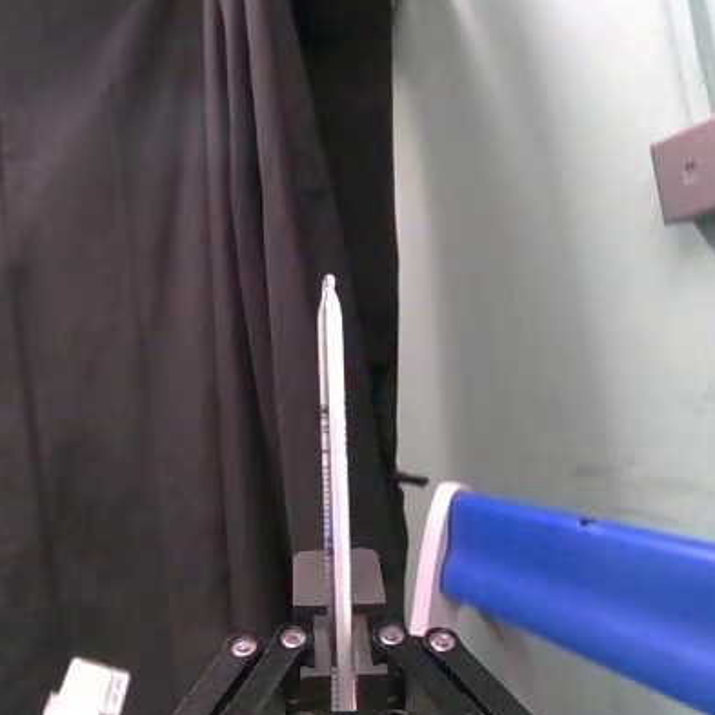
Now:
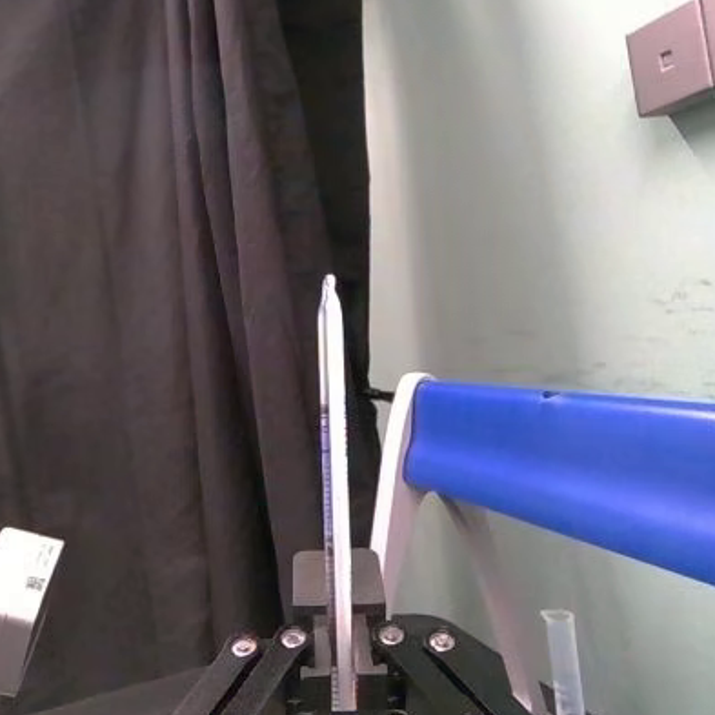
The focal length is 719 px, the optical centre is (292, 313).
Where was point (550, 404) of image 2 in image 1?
[588, 534]
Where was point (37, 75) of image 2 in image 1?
[82, 164]
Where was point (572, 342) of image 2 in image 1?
[601, 437]
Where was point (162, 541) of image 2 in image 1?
[187, 624]
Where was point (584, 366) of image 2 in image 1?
[614, 461]
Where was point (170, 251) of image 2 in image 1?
[203, 335]
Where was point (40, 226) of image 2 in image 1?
[79, 307]
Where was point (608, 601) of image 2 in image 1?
[643, 705]
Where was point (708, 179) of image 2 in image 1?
out of view
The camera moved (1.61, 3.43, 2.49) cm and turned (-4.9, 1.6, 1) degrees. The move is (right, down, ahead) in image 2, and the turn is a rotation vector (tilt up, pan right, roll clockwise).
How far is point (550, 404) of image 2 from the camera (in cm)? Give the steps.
Match in image 1: (588, 534)
Lens distortion: small
With the camera's turn undone = (588, 534) rotated by (4.9, -1.6, -1) degrees = (562, 461)
Shift in y = 461 − 404 = 57 px
Pixels from centre = 461 − 313 = 148 px
Depth = (focal length × move down − pixels from centre × move ahead) / shift = (719 × 3.43 − 148 × 2.49) / 57 = (2466.17 − 368.52) / 57 = 2097.65 / 57 = 36.8 cm
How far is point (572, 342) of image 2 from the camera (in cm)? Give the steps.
Match in image 1: (601, 437)
Lens distortion: small
With the camera's turn undone = (601, 437) rotated by (4.9, -1.6, -1) degrees = (576, 368)
Shift in y = 368 − 342 = 26 px
Pixels from centre = 368 − 313 = 55 px
Depth = (focal length × move down − pixels from centre × move ahead) / shift = (719 × 3.43 − 55 × 2.49) / 26 = (2466.17 − 136.95) / 26 = 2329.22 / 26 = 89.6 cm
